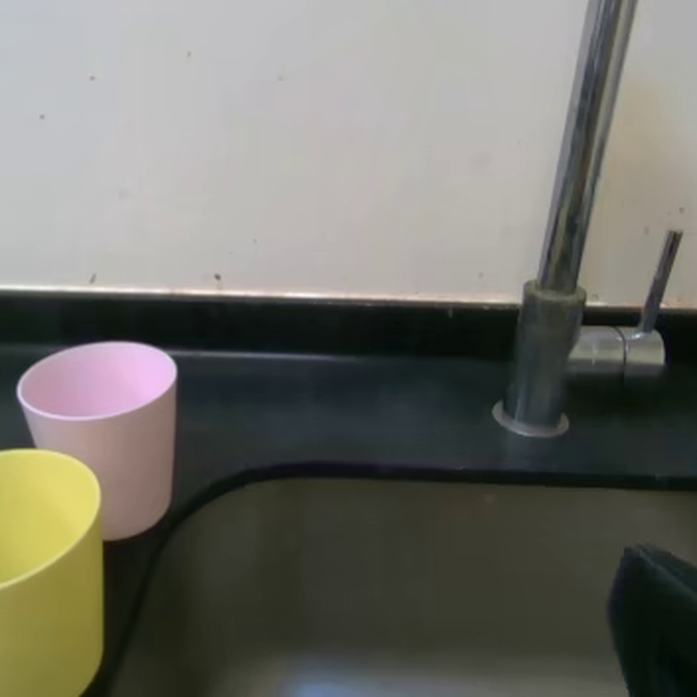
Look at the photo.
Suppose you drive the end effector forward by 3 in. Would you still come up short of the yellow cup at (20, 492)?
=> Yes
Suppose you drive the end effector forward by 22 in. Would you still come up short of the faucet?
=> No
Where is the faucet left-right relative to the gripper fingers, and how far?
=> Right 6 in
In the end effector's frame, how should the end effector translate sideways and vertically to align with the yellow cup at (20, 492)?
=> Left 5 in, down 4 in
